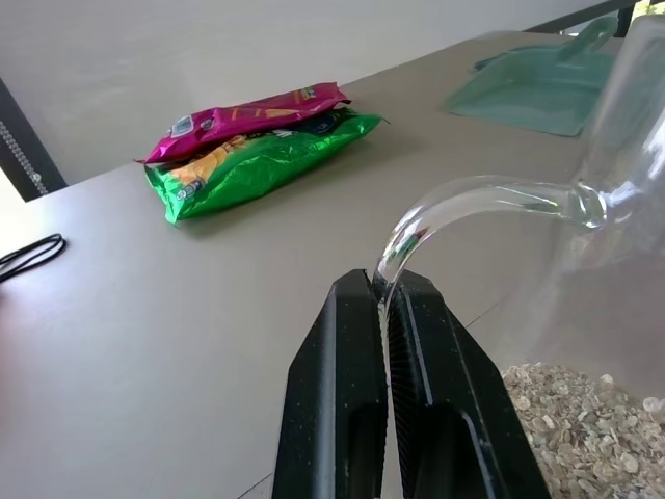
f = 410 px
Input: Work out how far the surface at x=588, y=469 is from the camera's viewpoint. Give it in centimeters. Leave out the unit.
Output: 12.9
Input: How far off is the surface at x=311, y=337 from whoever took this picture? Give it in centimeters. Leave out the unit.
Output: 7.2
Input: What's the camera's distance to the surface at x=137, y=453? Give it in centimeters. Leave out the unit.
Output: 16.5
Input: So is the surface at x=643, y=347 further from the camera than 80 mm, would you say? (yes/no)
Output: Yes
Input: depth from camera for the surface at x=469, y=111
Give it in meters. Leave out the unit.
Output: 0.415
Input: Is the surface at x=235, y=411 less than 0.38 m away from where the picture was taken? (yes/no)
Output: Yes
